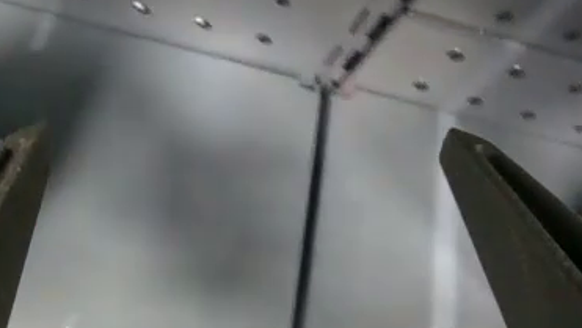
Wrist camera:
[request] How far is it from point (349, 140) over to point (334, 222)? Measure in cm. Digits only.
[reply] 4.2
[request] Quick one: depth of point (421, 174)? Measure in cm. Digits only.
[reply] 25.3
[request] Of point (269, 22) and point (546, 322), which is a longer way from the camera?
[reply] point (269, 22)
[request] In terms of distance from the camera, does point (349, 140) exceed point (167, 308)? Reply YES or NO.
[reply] YES.
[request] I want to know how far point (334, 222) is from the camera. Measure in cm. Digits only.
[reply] 23.1
